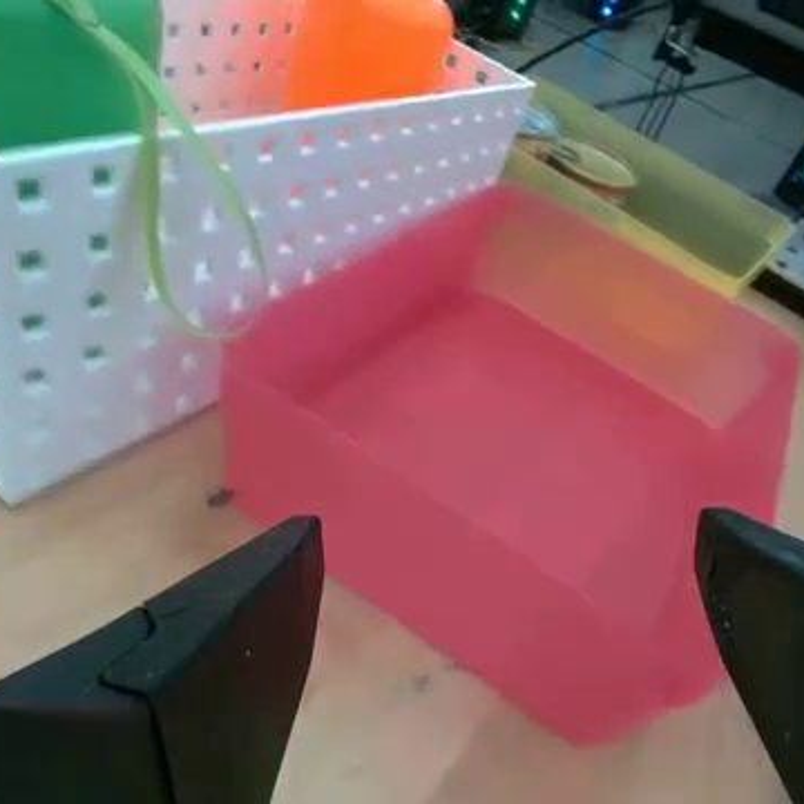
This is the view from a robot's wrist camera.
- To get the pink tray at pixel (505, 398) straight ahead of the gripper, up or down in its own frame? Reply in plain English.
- For pointing at the pink tray at pixel (505, 398), the required vertical shift in the gripper's own frame is down.
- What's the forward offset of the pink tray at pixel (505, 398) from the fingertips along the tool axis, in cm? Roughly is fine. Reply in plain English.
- The remaining forward travel before the fingers are even with the pink tray at pixel (505, 398) is 26 cm.
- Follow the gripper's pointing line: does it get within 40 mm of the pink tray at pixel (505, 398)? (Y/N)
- N
